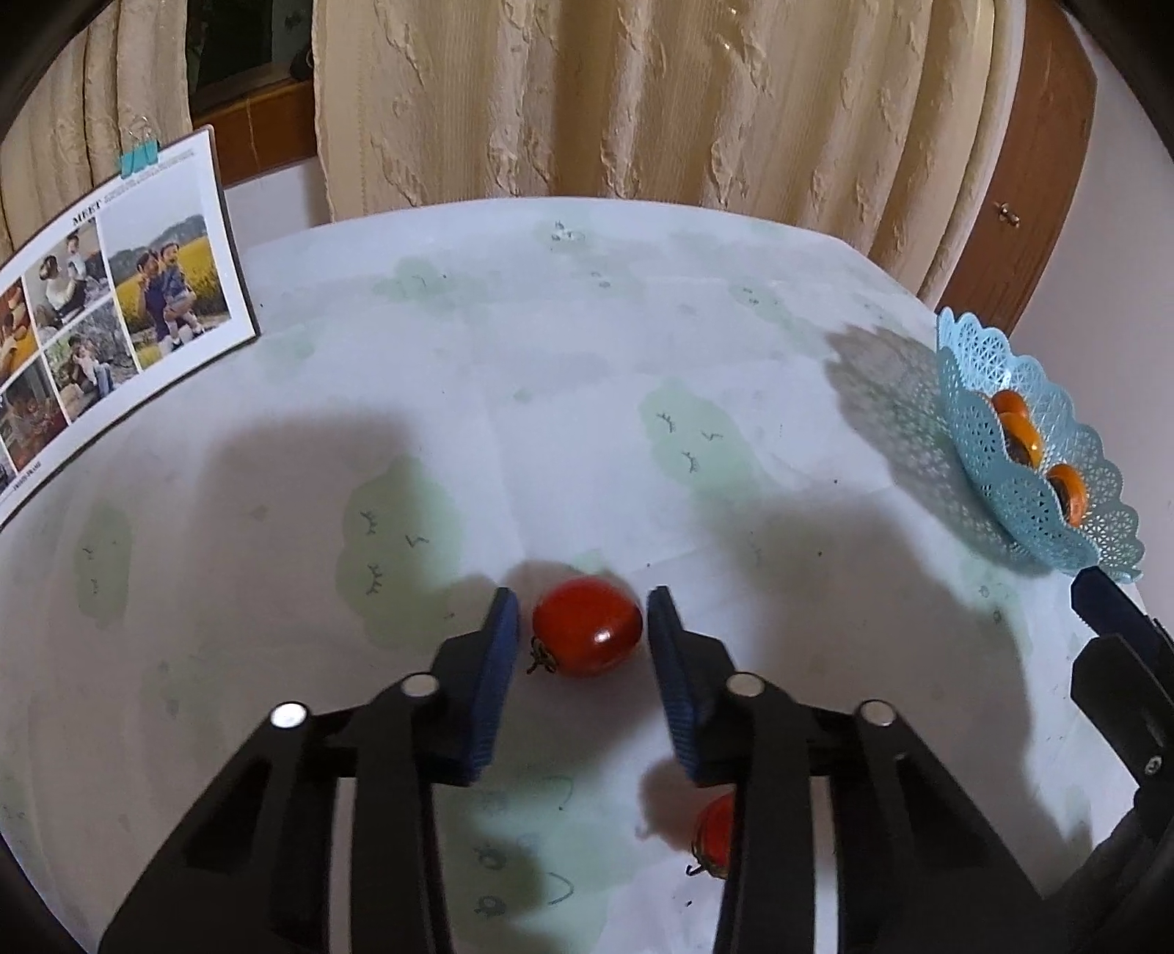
will need to grip the red cherry tomato near (588, 627), how wide is it
Answer in cm. Round it. Number only.
Answer:
3
i need the depth for the red cherry tomato near (588, 627)
Answer in cm. Round it. Number only.
Answer:
11
